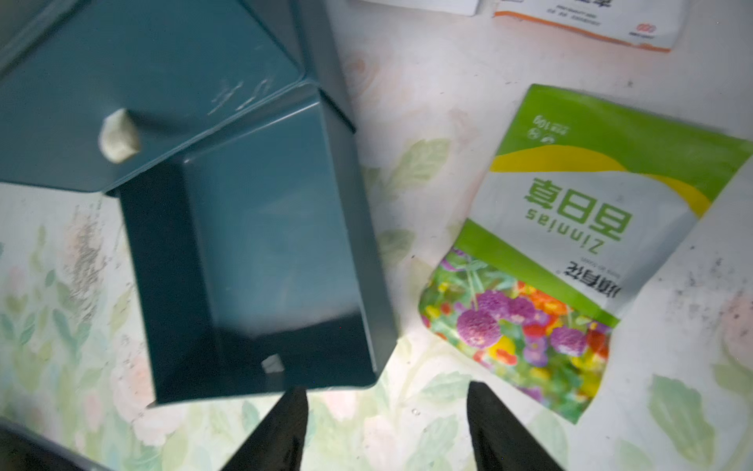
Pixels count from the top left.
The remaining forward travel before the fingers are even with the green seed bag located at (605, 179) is 0.107 m.
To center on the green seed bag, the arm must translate right.
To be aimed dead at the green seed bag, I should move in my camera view up.
